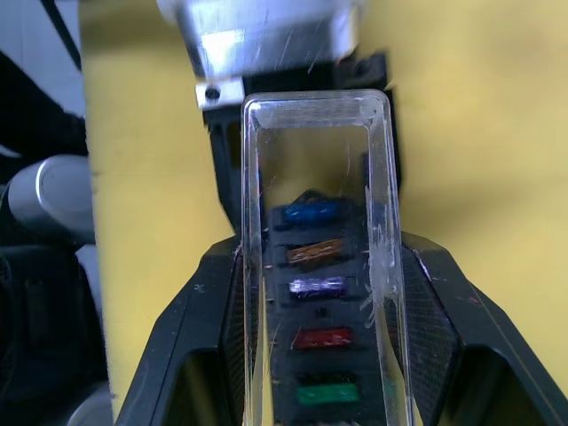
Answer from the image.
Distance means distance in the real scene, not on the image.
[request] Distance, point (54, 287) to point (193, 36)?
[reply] 12.0 inches
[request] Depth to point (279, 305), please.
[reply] 4.2 inches
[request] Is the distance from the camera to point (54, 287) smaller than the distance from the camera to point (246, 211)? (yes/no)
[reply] No
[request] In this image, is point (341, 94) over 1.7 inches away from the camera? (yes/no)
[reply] Yes
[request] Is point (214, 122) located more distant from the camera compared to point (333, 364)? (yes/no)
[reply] Yes
